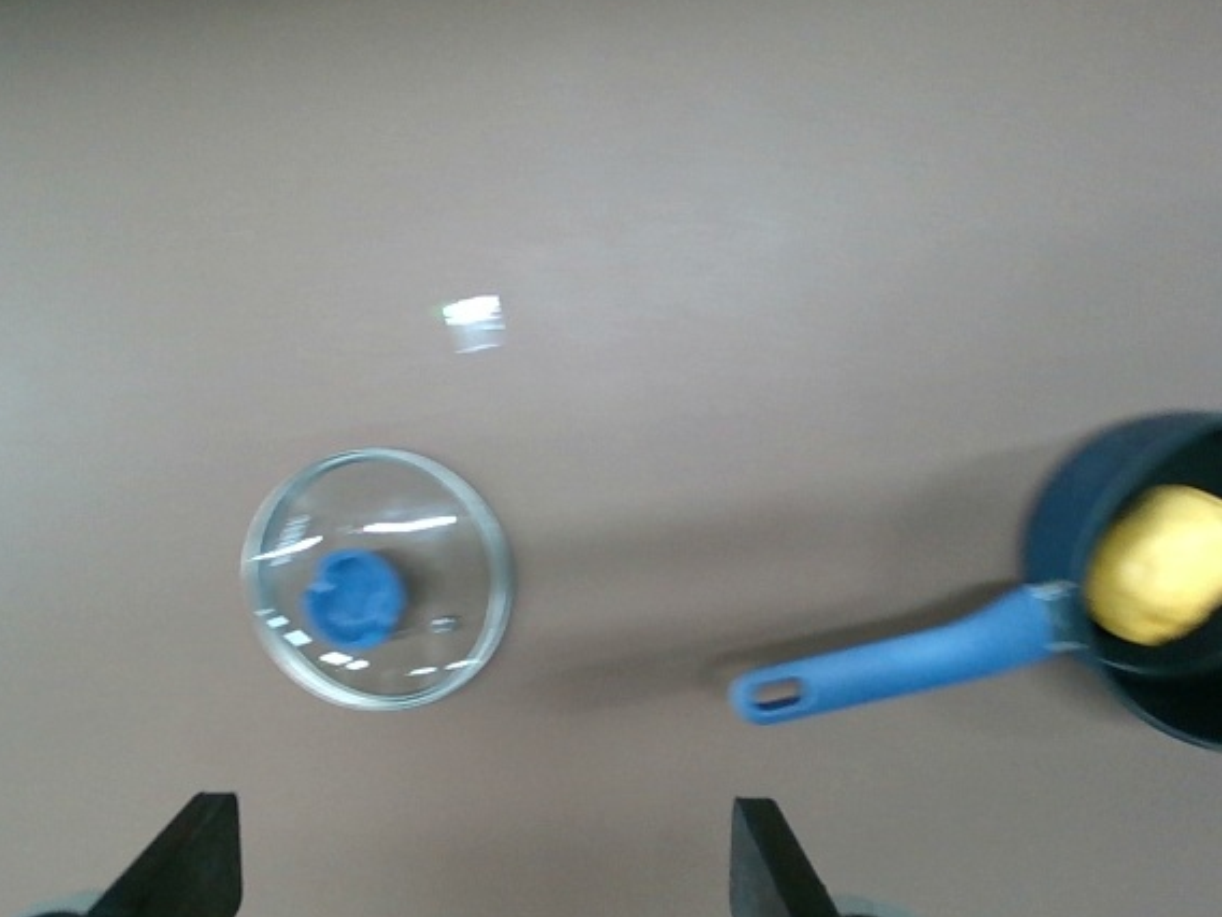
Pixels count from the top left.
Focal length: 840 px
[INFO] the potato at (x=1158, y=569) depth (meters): 0.43
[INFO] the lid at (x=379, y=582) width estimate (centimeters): 18
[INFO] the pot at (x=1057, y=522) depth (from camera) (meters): 0.44
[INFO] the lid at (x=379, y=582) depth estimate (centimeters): 49
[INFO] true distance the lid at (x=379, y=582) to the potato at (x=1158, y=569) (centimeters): 42
